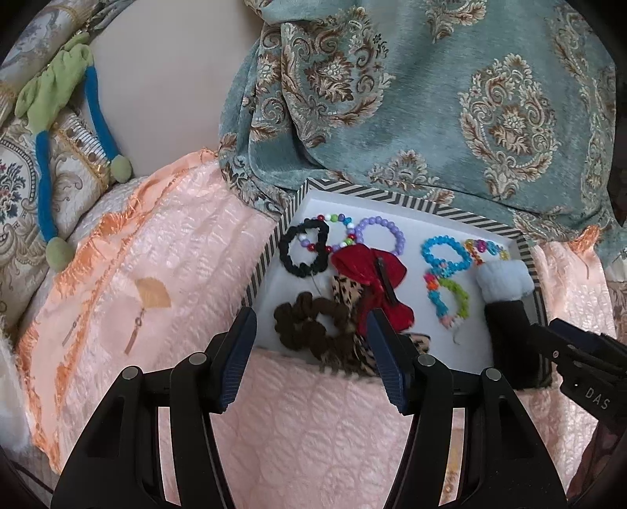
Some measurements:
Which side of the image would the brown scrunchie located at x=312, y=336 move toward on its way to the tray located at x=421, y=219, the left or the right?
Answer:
right
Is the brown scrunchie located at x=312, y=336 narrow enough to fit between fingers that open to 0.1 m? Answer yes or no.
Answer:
yes
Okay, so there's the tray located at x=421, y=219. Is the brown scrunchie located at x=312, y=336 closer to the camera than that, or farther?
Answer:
closer
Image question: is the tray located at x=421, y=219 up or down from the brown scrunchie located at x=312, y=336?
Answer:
up
